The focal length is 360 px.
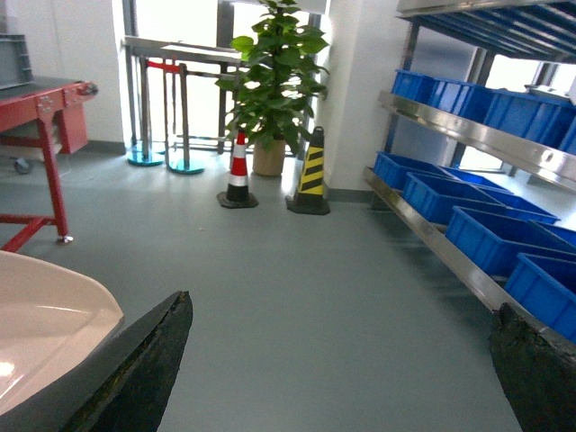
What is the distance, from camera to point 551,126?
51.52 inches

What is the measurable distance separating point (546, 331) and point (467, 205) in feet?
6.96

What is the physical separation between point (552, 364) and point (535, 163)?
4.923ft

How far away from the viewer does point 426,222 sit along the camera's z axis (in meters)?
1.98

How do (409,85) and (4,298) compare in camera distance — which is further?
(409,85)

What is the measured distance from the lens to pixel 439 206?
6.461 feet

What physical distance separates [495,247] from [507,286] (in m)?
0.17

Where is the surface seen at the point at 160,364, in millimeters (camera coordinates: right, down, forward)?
(-31, 32, 83)

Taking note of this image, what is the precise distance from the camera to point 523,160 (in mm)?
1364

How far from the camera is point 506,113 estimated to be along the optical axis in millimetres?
1520

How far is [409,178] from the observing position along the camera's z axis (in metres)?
2.24

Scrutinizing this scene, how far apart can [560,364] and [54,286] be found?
323mm

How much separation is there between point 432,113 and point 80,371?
2.15 metres

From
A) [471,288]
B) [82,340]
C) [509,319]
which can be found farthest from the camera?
[471,288]

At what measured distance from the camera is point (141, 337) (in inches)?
3.08

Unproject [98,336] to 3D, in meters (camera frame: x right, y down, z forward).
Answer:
(-0.146, 0.084, 0.267)

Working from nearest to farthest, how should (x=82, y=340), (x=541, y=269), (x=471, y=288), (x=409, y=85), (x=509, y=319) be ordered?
(x=509, y=319)
(x=82, y=340)
(x=541, y=269)
(x=471, y=288)
(x=409, y=85)

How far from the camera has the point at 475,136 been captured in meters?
1.62

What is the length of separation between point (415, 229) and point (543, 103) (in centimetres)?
90.2

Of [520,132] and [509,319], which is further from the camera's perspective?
[520,132]

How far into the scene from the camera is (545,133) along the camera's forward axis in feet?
4.35

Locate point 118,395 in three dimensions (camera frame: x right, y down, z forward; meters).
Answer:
(-0.034, 0.033, 0.068)

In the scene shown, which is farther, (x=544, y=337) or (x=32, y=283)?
(x=32, y=283)
